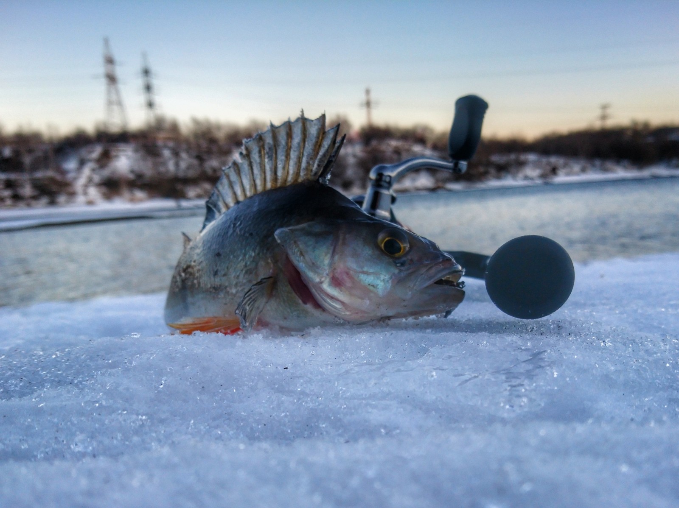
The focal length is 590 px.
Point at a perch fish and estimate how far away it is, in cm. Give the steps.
Position in the image: (299, 247)
Edge pixels: (185, 237), (460, 269)
Apparent size = sqrt((460 - 185)^2 + (269 - 237)^2) = 277 px
Physical size: about 11.5 cm
Depth = focal length * physical size / apparent size = 590 * 11.5 / 277 = 24.5 cm
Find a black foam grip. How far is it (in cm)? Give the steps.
Position in the image: (529, 277)
Edge pixels: (485, 287), (572, 266)
Apparent size = sqrt((572 - 485)^2 + (287 - 266)^2) = 89 px
Physical size: about 3.3 cm
Depth = focal length * physical size / apparent size = 590 * 3.3 / 89 = 21.9 cm
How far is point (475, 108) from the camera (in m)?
0.315
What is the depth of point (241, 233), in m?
0.259
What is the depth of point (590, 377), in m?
0.172
